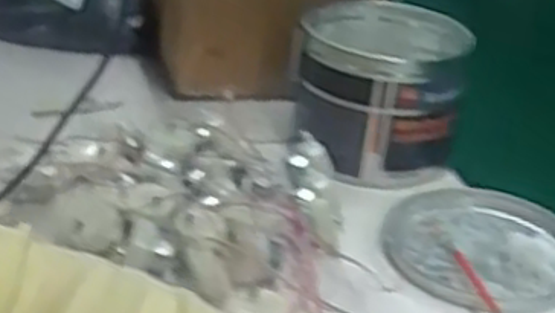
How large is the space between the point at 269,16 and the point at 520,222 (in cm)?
25.7

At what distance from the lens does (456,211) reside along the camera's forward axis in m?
0.669

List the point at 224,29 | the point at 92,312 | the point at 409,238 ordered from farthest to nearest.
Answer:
the point at 224,29
the point at 409,238
the point at 92,312

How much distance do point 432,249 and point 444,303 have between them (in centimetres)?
5.9

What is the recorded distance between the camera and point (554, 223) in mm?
651

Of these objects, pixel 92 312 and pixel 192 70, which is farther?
pixel 192 70

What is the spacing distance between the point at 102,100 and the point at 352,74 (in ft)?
0.803

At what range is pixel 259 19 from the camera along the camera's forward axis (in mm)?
760

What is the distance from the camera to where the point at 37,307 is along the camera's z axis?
0.976 ft

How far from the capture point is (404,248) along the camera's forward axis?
622 mm

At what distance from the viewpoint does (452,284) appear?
1.924ft

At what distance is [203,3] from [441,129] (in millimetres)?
213

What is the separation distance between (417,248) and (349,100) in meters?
0.117

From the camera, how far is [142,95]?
0.792 meters

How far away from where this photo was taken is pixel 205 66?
780 mm

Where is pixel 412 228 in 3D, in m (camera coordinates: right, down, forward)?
(0.091, 0.048, 0.641)

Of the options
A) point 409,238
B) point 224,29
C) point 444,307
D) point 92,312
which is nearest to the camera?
point 92,312

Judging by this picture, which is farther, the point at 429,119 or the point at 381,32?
the point at 381,32

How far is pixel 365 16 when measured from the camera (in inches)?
29.90

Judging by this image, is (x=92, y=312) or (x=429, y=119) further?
(x=429, y=119)

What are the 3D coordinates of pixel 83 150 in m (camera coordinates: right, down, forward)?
(-0.133, -0.004, 0.656)

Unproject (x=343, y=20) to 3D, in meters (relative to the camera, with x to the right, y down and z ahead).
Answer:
(0.053, -0.109, 0.757)

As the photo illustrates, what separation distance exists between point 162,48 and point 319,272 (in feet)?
0.990
